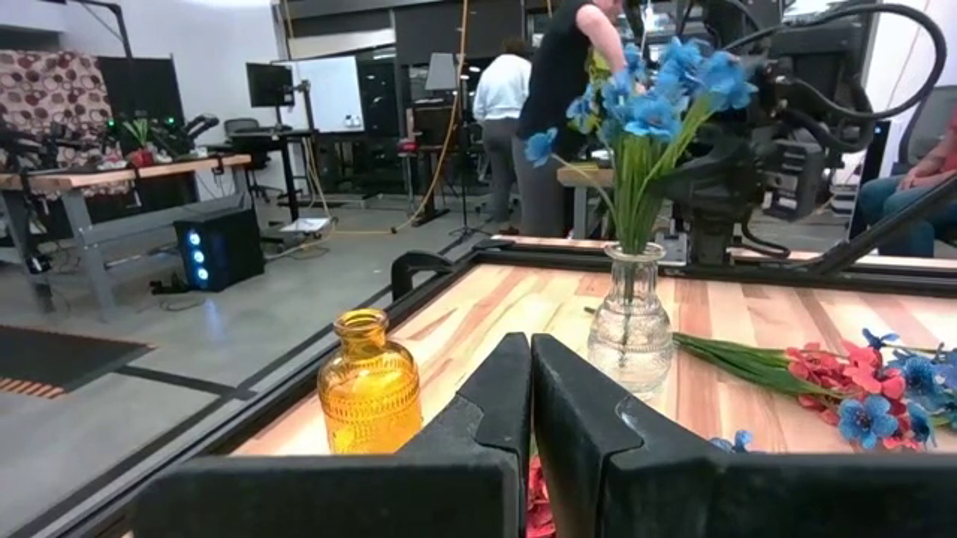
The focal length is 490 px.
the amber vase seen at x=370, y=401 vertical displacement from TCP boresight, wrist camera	down by 11.6 cm
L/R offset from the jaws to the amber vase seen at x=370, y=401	left by 7.9 cm
